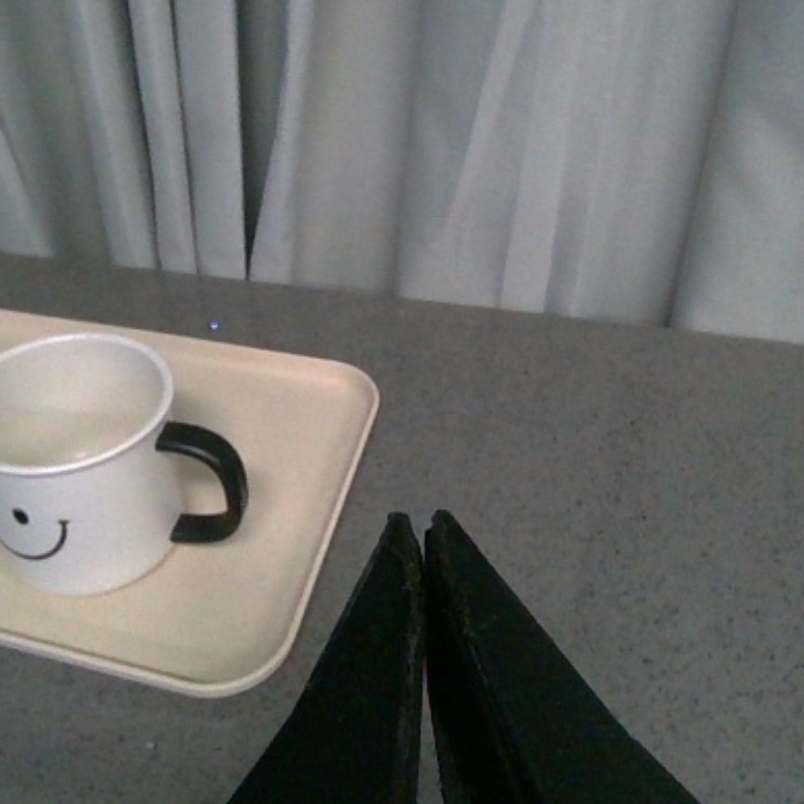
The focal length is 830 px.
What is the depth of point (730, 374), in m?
0.52
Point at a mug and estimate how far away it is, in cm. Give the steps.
Location: (61, 434)
Edge pixels: (41, 338), (150, 566)
Size in the image = sqrt((150 - 41)**2 + (566 - 338)**2) = 253 px
Physical size ~ 11.6 cm
Depth = focal length * physical size / size in the image = 830 * 11.6 / 253 = 38.1 cm
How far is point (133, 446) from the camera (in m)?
0.33
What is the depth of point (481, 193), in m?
0.52
